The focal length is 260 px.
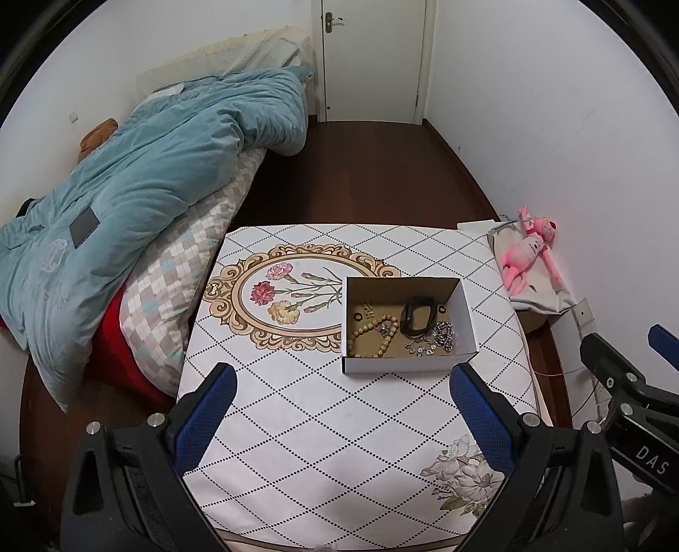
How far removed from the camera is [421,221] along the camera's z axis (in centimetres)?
120.3

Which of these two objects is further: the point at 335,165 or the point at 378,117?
the point at 378,117

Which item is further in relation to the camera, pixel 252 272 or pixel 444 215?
pixel 444 215

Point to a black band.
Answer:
[418,316]

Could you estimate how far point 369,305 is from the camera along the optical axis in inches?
16.33

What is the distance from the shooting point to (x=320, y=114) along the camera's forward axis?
6.196 feet

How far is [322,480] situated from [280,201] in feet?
4.157

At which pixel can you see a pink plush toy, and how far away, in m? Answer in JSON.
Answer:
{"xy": [531, 254], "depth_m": 0.739}

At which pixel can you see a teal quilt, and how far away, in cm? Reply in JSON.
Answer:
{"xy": [140, 187], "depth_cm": 37.4}

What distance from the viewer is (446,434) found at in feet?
0.988

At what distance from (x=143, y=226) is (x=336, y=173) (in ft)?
4.039

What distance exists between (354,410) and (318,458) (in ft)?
0.275

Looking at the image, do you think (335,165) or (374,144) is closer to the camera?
(335,165)

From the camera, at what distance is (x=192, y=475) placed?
255 millimetres

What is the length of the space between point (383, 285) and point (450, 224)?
0.999 meters

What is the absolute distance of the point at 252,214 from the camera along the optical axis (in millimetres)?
1229

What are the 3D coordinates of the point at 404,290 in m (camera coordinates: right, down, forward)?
(0.094, 0.003, 0.387)

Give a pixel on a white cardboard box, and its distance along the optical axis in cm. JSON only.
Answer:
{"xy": [466, 316], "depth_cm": 33.9}

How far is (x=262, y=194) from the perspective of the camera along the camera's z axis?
131.7 centimetres

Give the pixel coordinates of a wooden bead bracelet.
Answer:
[374, 337]

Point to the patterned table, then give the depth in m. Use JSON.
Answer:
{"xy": [306, 407], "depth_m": 0.328}

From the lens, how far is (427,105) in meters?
1.760

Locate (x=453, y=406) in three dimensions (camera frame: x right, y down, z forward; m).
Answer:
(0.159, 0.169, 0.323)
